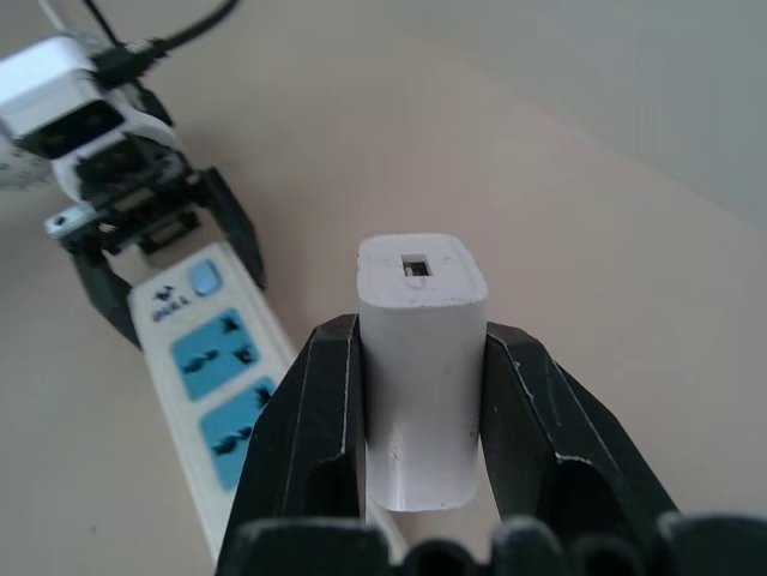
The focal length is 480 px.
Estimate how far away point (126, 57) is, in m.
0.23
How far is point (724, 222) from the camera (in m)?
0.26
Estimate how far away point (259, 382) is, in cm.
21.3
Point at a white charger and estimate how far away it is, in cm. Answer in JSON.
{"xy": [420, 361], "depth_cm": 8.1}
